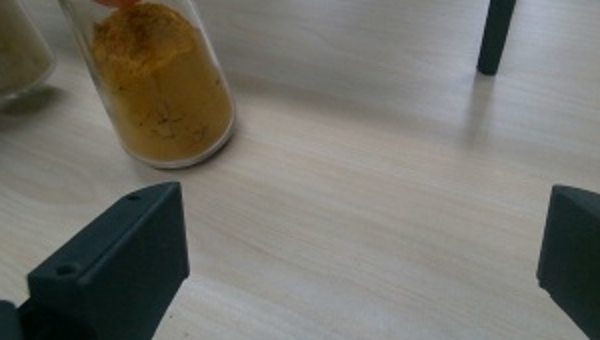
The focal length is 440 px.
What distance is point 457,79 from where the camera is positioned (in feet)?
0.690

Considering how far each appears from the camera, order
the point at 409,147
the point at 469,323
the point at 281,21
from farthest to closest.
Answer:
1. the point at 281,21
2. the point at 409,147
3. the point at 469,323

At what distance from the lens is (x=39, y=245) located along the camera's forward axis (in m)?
0.170

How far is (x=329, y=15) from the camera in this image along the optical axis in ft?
0.881

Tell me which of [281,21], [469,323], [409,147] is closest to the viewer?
[469,323]

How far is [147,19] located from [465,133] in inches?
5.18

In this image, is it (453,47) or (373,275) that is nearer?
(373,275)

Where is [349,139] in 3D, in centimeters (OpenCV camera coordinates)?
(2.2, -1.4, 19.0)

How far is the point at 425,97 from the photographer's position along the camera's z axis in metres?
0.204

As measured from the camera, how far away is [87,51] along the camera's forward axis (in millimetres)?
155

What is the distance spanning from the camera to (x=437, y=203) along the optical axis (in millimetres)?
160

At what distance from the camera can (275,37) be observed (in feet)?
0.842

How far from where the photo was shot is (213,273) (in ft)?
0.497

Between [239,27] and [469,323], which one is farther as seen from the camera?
[239,27]

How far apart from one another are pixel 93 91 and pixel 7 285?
117mm

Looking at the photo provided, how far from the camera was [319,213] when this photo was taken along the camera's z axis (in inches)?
6.46

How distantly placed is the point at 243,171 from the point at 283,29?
0.117m

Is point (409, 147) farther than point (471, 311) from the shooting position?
Yes

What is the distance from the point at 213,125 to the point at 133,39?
45 millimetres

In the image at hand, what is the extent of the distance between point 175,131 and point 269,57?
9.1 cm

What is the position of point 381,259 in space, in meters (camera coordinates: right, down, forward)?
(0.028, 0.030, 0.147)

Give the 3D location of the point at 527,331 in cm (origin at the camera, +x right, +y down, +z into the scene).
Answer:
(6.7, 4.8, 12.4)
